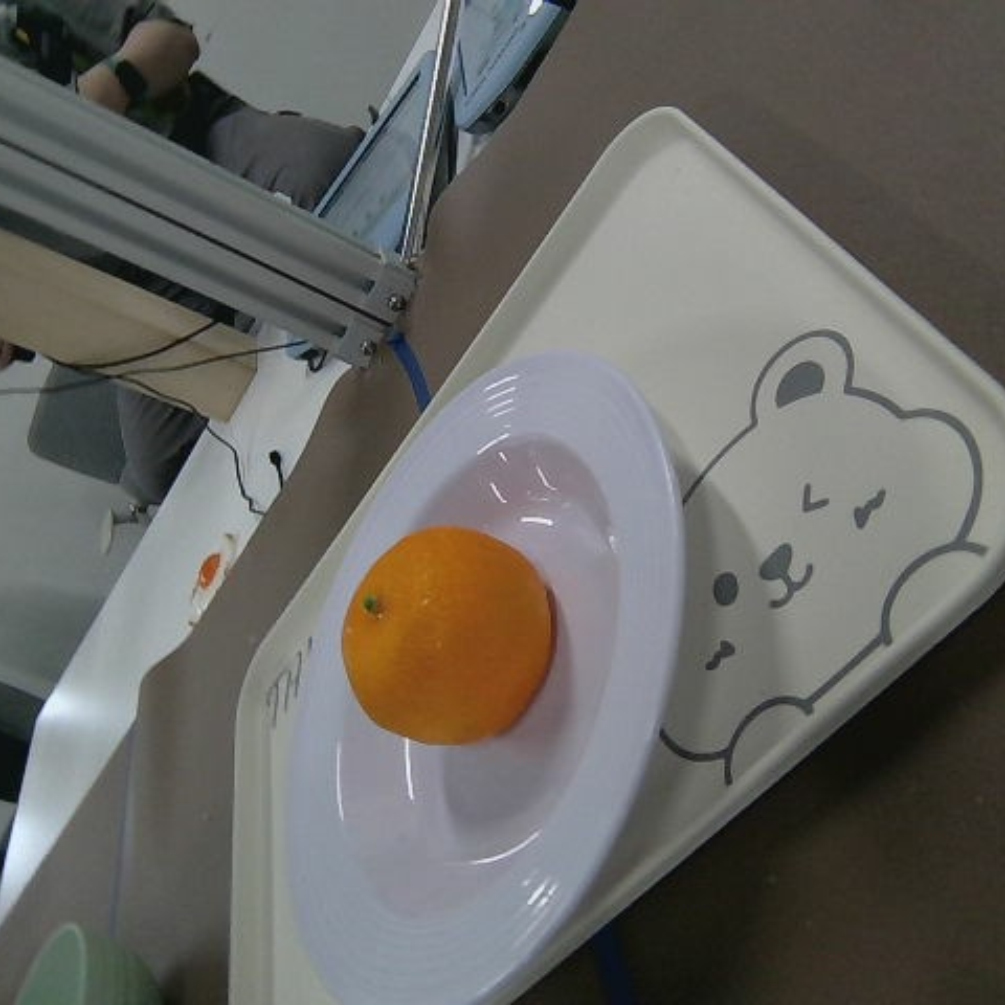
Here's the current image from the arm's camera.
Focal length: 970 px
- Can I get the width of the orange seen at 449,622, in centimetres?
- Roughly 7.0 centimetres
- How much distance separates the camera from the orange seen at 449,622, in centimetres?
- Roughly 30.9 centimetres
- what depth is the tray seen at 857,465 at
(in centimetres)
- Roughly 25.2 centimetres
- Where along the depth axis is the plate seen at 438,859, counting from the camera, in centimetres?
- Roughly 34.3 centimetres
